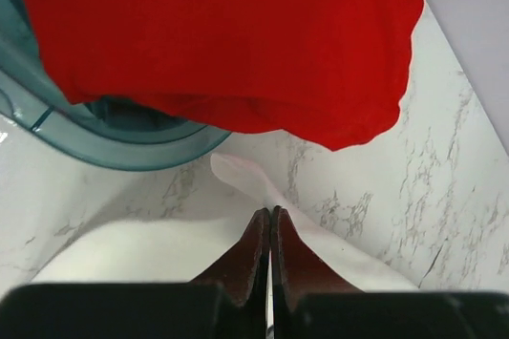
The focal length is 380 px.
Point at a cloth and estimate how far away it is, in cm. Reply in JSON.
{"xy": [234, 36], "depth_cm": 19.0}
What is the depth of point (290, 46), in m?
0.193
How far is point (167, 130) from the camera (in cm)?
23.3
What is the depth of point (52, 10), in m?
0.191
